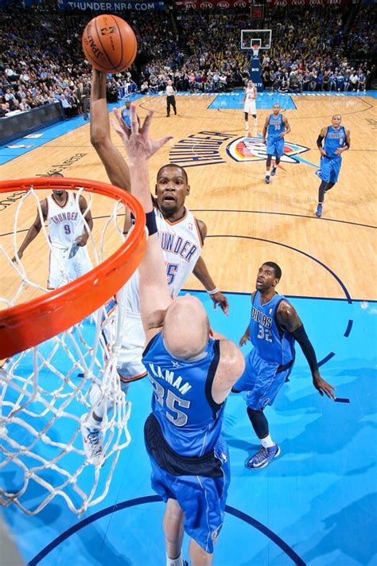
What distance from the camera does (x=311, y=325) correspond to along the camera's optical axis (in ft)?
15.8

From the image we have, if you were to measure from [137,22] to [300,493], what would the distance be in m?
31.6

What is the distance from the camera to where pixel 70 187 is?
2.58m

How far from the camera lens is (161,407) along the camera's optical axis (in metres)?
2.09

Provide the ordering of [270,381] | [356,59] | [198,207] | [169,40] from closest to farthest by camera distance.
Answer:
[270,381]
[198,207]
[356,59]
[169,40]

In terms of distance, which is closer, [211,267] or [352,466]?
[352,466]

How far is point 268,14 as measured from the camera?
27.5m

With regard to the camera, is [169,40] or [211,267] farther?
[169,40]

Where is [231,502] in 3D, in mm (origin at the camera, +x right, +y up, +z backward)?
(306, -1580, -3051)

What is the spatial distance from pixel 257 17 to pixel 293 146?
697 inches

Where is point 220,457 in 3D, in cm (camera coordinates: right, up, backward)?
(16, -88, -214)

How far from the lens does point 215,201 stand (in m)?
8.45

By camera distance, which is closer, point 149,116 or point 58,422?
point 149,116

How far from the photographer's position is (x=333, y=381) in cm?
405

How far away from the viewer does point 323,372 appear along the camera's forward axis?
4.16 m

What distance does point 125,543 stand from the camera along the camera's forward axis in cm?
282

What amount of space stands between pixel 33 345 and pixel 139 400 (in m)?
2.68

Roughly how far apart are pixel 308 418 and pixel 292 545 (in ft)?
3.65

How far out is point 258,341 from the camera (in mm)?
3277

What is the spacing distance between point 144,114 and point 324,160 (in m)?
11.6

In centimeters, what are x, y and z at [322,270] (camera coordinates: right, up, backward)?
(187, 18, -591)

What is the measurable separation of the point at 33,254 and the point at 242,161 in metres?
6.47

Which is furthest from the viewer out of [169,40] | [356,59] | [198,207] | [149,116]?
[169,40]
